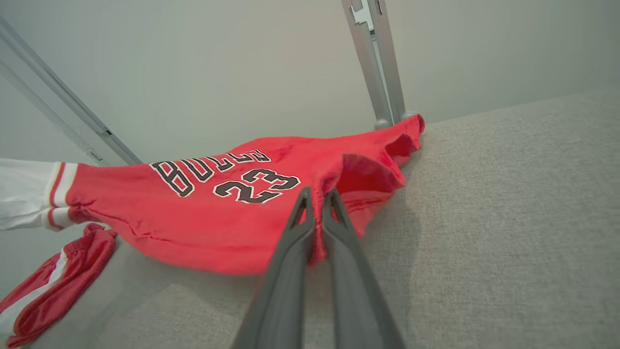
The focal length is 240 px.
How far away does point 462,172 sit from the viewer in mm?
226

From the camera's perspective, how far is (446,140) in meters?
0.275

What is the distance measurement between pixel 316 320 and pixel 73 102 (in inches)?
43.93

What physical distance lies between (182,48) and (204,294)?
2.075 feet

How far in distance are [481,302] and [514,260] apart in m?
0.038

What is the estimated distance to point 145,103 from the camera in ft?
2.521

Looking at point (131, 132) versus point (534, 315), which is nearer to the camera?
point (534, 315)

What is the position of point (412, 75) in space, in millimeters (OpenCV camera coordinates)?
(226, -219, 533)

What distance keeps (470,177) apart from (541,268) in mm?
92

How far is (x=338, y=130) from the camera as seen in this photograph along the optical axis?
2.198 feet

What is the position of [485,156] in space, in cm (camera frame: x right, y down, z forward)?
(17.0, -1.7, 23.2)

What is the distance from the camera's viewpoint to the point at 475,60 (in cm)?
48.4

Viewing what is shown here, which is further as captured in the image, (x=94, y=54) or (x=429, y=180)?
(x=94, y=54)

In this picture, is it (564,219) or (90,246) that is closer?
(564,219)

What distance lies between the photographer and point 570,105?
0.245m

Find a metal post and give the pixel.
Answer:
(373, 65)

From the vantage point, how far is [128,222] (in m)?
0.192

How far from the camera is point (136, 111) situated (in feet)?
2.630
